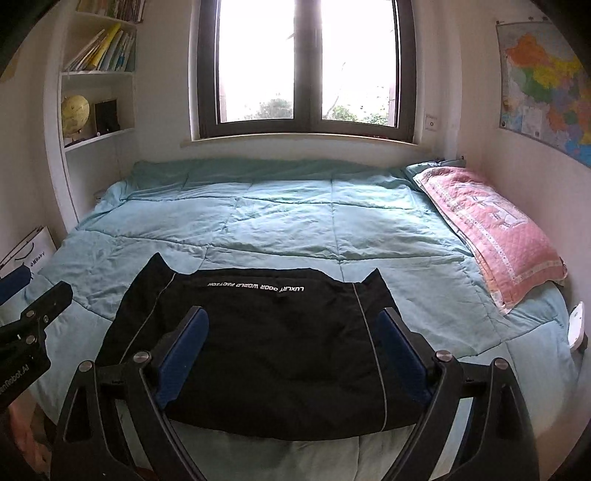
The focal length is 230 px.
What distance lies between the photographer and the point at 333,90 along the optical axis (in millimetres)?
1005

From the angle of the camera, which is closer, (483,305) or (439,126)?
(483,305)

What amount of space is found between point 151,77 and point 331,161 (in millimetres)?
1111

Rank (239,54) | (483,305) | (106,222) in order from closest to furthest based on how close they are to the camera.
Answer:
(483,305)
(106,222)
(239,54)

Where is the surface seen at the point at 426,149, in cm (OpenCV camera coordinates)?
(72.8, -53.0, 101.9)

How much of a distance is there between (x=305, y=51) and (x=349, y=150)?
60.8 centimetres

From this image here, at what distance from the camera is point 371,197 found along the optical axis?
0.871m

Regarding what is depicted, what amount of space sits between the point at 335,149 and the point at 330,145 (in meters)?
0.032

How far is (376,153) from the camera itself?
1053 mm

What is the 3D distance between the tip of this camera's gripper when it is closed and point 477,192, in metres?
0.946

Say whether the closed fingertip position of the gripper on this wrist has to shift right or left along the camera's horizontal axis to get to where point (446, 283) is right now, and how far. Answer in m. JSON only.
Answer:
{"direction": "right", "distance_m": 0.379}

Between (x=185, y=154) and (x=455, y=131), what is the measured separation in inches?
56.07

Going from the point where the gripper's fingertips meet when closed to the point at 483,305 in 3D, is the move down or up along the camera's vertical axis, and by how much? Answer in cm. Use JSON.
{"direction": "down", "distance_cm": 10.7}

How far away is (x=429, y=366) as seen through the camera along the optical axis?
67 mm

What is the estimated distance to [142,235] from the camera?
0.635 meters

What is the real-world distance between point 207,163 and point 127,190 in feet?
1.479

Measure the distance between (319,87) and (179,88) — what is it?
743mm

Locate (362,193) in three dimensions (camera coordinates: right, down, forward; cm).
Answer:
(28.5, -21.9, 90.4)

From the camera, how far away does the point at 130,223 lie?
0.697m

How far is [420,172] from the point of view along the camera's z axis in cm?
94.5

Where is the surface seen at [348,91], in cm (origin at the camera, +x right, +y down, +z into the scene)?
(29.7, -84.4, 100.8)

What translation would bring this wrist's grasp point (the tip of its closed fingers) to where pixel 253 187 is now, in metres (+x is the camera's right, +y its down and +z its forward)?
(-0.179, -0.285, 0.816)

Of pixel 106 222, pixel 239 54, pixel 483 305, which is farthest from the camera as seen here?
pixel 239 54

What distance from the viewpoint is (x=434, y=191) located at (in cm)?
82.4

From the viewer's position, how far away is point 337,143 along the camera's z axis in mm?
1036

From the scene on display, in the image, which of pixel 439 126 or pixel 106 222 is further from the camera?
pixel 439 126

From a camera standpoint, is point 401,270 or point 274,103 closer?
point 401,270
